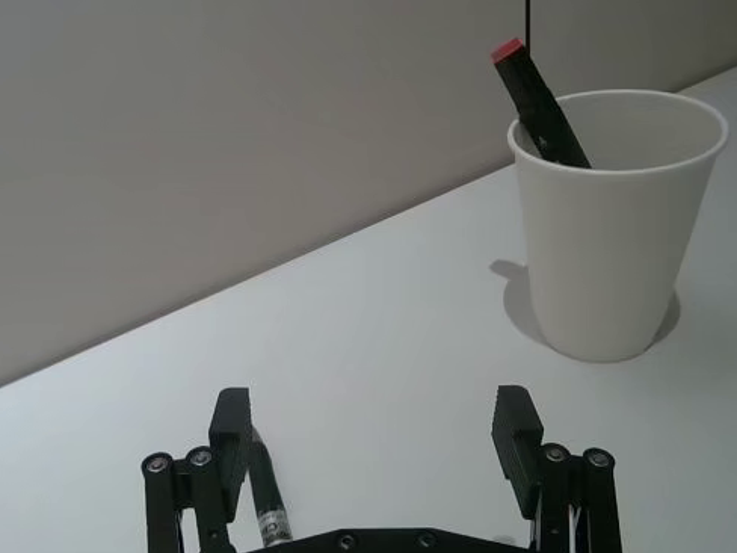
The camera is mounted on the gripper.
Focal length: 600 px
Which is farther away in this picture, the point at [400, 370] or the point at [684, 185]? The point at [400, 370]
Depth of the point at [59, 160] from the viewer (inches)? 12.8 inches
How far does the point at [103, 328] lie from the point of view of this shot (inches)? 15.1 inches
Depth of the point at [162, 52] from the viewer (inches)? 12.8 inches
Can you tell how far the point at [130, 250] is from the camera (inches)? 14.6 inches
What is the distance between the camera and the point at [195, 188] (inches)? 14.7 inches
